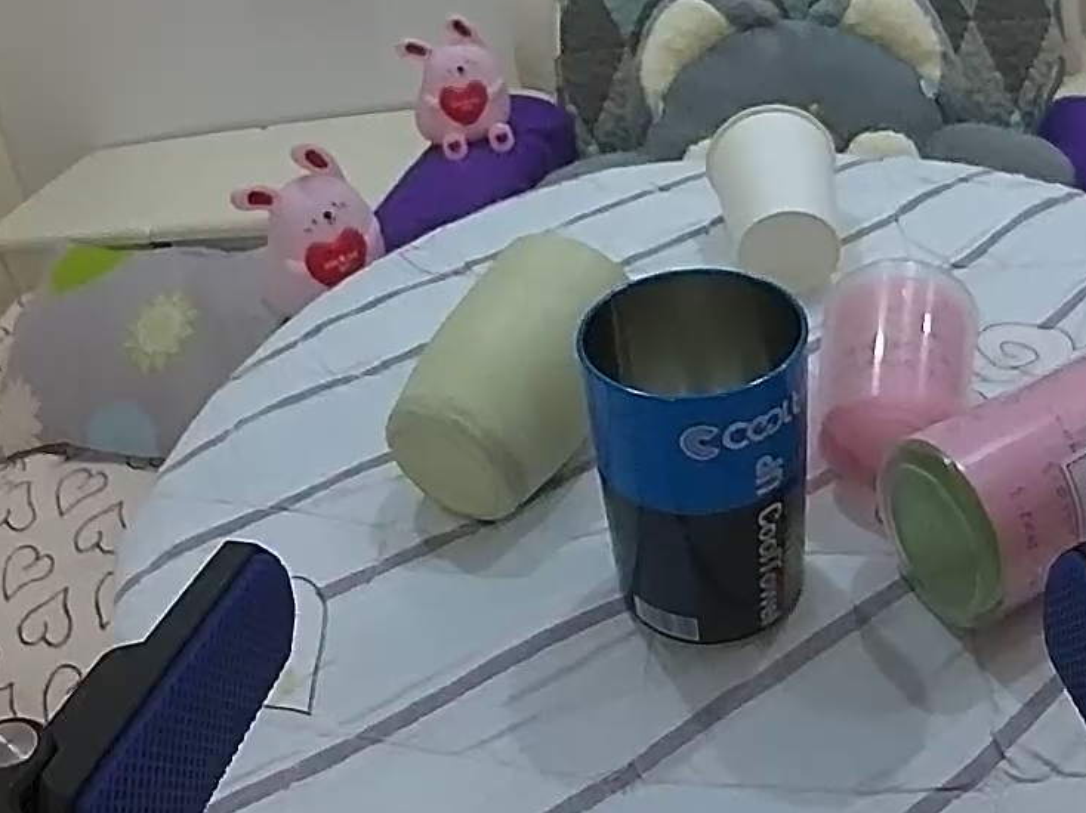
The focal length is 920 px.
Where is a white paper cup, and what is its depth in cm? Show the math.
Pixel: (768, 158)
Opposite edges: (725, 220), (833, 184)
Size in pixels = sqrt((833 - 725)^2 + (220 - 184)^2) = 114 px
Actual size ≈ 5.7 cm
Distance = focal length * actual size / size in pixels = 920 * 5.7 / 114 = 46.0 cm
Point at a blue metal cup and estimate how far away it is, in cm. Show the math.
Pixel: (694, 358)
Opposite edges: (693, 269), (693, 642)
Size in pixels = 642 - 269 = 373 px
Actual size ≈ 11.8 cm
Distance = focal length * actual size / size in pixels = 920 * 11.8 / 373 = 29.1 cm
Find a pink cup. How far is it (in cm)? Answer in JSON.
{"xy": [900, 324], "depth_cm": 32.4}
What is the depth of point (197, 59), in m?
1.478
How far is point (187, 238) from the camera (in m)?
1.214
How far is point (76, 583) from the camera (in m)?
0.856
